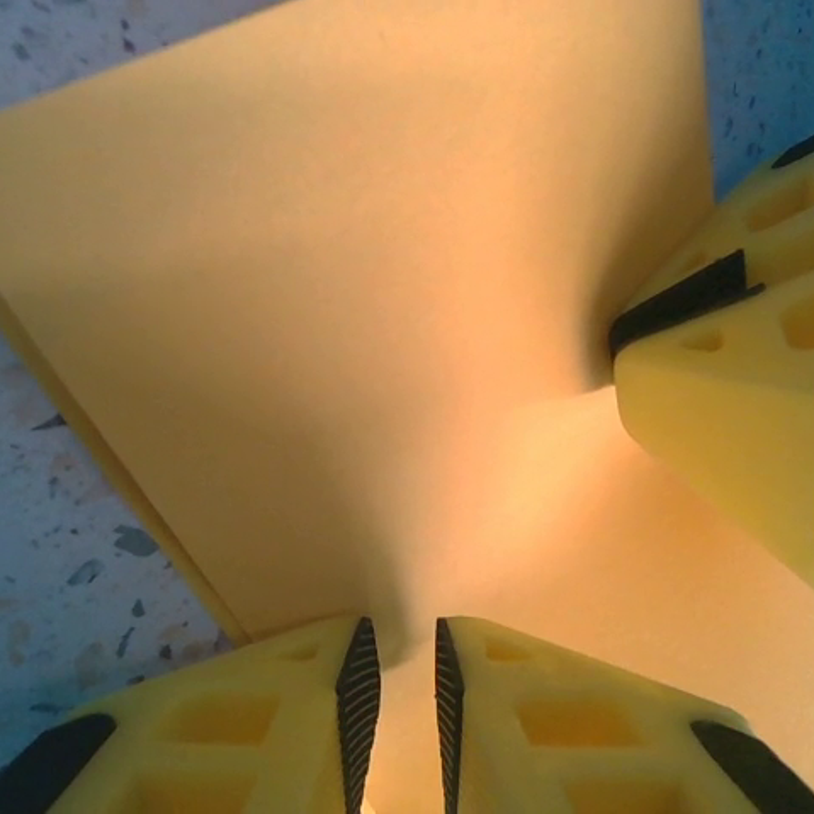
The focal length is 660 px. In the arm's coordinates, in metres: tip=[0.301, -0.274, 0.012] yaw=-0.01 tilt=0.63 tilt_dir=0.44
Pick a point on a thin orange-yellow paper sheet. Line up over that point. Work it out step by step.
Thin orange-yellow paper sheet: at (310, 257)
Going straight down, the gripper lands at: (394, 643)
Gap right in the picture ≈ -0.012 m
Gap up in the picture ≈ 0.054 m
Picture right, in the arm's axes = (cos(yaw), sin(yaw)) = (cos(-0.01), sin(-0.01)) = (1.000, -0.010)
Picture up, in the arm's axes = (-sin(yaw), cos(yaw)) = (0.010, 1.000)
Move = gap right × picture right + gap up × picture up = -0.012 × (1.000, -0.010) + 0.054 × (0.010, 1.000) = (-0.011, 0.054) m
New position = tip + move = (0.301, -0.274) + (-0.011, 0.054) = (0.290, -0.220) m
Length of the move = √((-0.011)² + 0.054²) = 0.055 m
Lined up before moving (within 0.02 m)? 0.055 ≥ 0.02, so no
